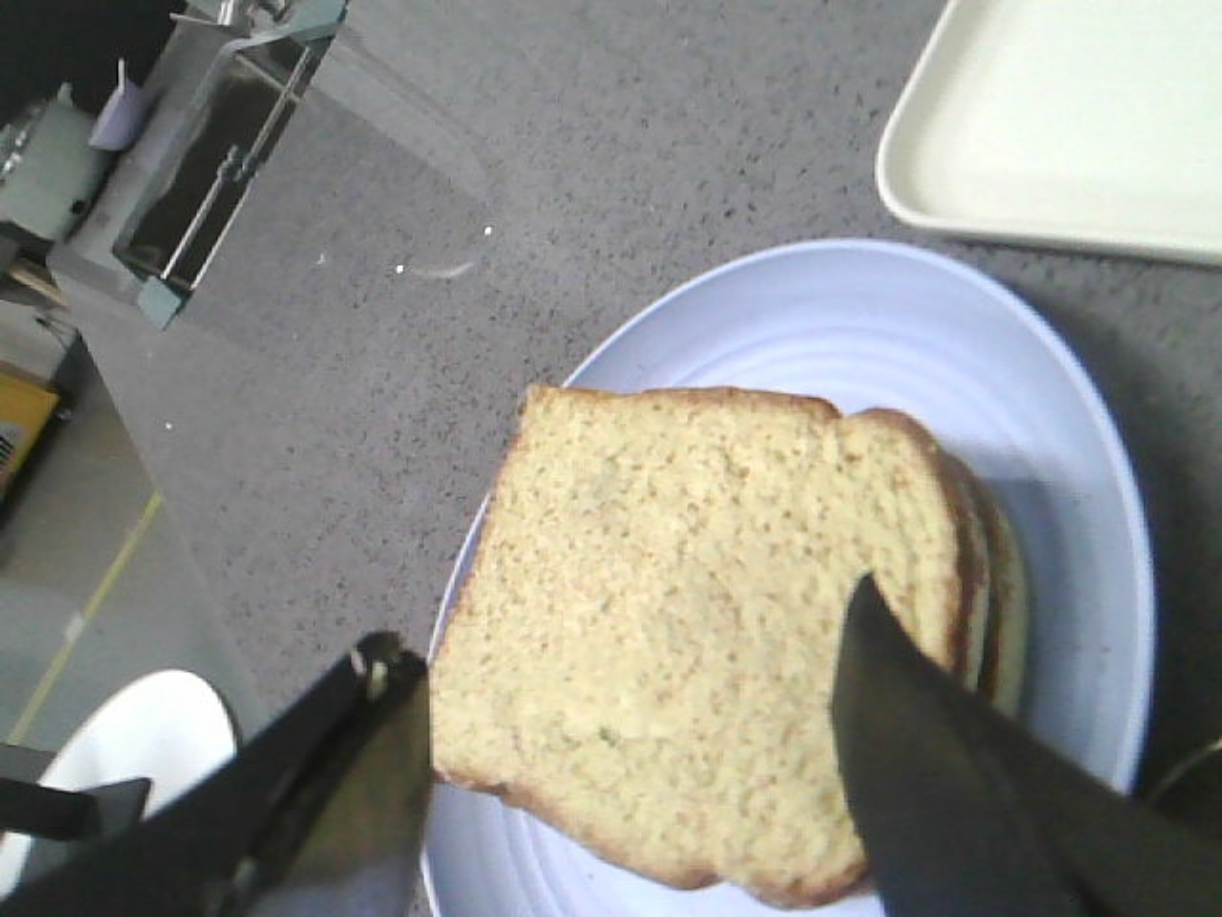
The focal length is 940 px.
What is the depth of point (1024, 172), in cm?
25.8
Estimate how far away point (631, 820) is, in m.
0.20
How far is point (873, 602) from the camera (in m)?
0.18
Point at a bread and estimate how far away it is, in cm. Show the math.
Location: (634, 667)
Endpoints: (634, 868), (798, 397)
Apparent size = sqrt((798 - 634)^2 + (868 - 397)^2) = 499 px
Real size ≈ 10.8 cm
Distance = focal length * real size / apparent size = 940 * 10.8 / 499 = 20.3 cm
